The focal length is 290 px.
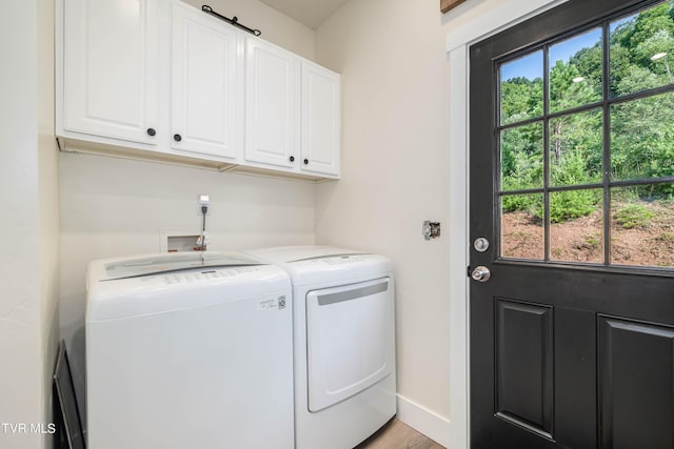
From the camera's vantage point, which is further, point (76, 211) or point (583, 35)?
point (76, 211)

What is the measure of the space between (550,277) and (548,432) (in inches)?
24.6

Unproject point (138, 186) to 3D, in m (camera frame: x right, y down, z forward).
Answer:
(-1.08, -0.21, 1.58)

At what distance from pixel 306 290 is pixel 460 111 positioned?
1.13 metres

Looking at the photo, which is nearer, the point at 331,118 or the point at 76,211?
the point at 76,211

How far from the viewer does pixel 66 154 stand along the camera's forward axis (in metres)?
1.40

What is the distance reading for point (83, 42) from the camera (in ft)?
3.88

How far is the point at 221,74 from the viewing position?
60.8 inches

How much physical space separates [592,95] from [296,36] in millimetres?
1981

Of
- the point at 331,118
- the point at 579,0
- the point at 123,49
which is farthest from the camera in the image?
the point at 331,118

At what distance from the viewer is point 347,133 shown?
2068 millimetres

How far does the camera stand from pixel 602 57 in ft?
3.46

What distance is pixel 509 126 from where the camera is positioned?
1.28 m

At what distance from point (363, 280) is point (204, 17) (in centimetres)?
157

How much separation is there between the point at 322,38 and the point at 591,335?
8.10 feet

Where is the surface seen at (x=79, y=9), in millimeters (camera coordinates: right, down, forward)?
(-1035, -864, 1169)

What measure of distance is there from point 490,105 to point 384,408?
5.37ft

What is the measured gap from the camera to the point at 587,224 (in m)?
1.09

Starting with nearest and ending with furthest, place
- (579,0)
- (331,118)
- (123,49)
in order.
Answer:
(579,0), (123,49), (331,118)

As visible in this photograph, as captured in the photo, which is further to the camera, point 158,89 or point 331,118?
point 331,118

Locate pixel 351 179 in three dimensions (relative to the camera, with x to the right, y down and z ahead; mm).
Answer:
(100, -318, 2039)

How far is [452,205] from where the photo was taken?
1.45 metres

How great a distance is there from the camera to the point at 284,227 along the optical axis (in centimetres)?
219
